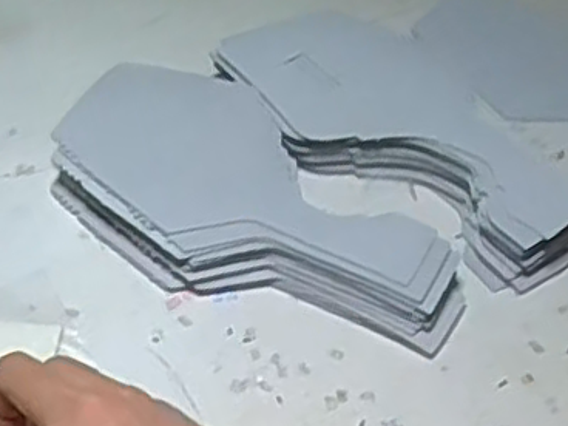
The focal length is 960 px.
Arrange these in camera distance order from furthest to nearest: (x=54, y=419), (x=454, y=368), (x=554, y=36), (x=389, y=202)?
(x=554, y=36) → (x=389, y=202) → (x=454, y=368) → (x=54, y=419)

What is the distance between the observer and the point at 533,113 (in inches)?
21.87

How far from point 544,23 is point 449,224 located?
0.186 metres

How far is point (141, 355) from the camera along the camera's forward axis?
17.09 inches

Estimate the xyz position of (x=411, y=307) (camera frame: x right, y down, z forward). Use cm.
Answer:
(5.7, 4.3, 43.5)

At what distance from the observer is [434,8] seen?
61.1 centimetres

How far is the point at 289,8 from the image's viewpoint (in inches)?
23.70

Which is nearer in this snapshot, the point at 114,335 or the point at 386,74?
the point at 114,335

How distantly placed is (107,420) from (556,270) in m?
0.244

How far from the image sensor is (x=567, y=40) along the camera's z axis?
602 mm

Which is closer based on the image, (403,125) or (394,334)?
(394,334)

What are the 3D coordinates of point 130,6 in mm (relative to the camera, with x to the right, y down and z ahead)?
(-100, -134, 620)

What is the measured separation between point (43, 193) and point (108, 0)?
0.588 ft

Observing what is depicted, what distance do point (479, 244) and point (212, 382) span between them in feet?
0.502

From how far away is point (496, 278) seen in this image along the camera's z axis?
1.548 ft

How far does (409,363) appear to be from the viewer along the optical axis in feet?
1.439

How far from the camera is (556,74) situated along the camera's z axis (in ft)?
1.906

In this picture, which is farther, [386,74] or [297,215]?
[386,74]

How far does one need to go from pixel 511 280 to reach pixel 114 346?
0.193 meters

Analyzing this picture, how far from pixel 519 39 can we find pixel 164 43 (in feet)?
0.723

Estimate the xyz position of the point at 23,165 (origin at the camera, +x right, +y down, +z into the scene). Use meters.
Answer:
(-0.141, -0.025, 0.515)

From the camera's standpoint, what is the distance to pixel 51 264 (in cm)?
46.8

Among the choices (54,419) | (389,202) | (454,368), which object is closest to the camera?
(54,419)
